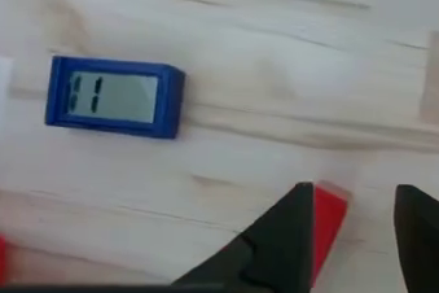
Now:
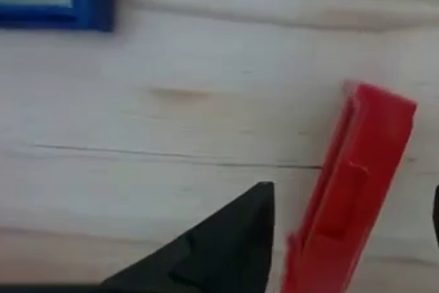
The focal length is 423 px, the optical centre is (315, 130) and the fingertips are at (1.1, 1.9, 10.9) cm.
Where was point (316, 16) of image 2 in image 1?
[300, 137]
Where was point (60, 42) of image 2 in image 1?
[143, 144]
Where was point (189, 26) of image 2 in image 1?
[221, 139]
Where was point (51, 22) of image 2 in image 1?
[140, 132]
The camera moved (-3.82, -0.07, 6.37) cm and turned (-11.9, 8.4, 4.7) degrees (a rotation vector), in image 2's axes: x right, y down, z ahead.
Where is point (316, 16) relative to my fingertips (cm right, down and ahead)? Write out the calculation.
In image 1: (300, 137)
Lens distortion: small
With the camera's turn undone = (300, 137) rotated by (11.9, -8.4, -4.7) degrees = (233, 51)
Parallax in x = 233 - 316 = -83 px
Pixels from centre = 233 - 315 = -82 px
Depth = (focal length * move right - pixels from centre * move ahead) / parallax = (423 * (-3.82) - (-82) * 6.37) / (-83) = (-1615.86 - (-522.34)) / (-83) = -1093.52 / (-83) = 13.2 cm
Right of the camera = (x - centre x) * depth / focal length = (316 - 315) * 13.2 / 423 = 0.0 cm
Down from the camera = (y - centre y) * depth / focal length = (16 - 130) * 13.2 / 423 = -3.6 cm
From the fingertips = (right, down, depth) - fingertips = (0.0, -3.6, 13.2) - (1.1, 1.9, 10.9) = (-1.1, -5.5, 2.3) cm
If I closed now, would that point be between the fingertips? no
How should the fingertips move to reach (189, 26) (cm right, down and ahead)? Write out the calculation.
In image 1: (221, 139)
Lens distortion: small
With the camera's turn undone = (221, 139) rotated by (11.9, -8.4, -4.7) degrees = (148, 59)
Parallax in x = 148 - 189 = -41 px
Pixels from centre = 148 - 315 = -167 px
Depth = (focal length * move right - pixels from centre * move ahead) / parallax = (423 * (-3.82) - (-167) * 6.37) / (-41) = (-1615.86 - (-1063.79)) / (-41) = -552.07 / (-41) = 13.5 cm
Right of the camera = (x - centre x) * depth / focal length = (189 - 315) * 13.5 / 423 = -4.0 cm
Down from the camera = (y - centre y) * depth / focal length = (26 - 130) * 13.5 / 423 = -3.3 cm
From the fingertips = (right, down, depth) - fingertips = (-4.0, -3.3, 13.5) - (1.1, 1.9, 10.9) = (-5.1, -5.2, 2.6) cm
If I closed now, would that point be between the fingertips? no
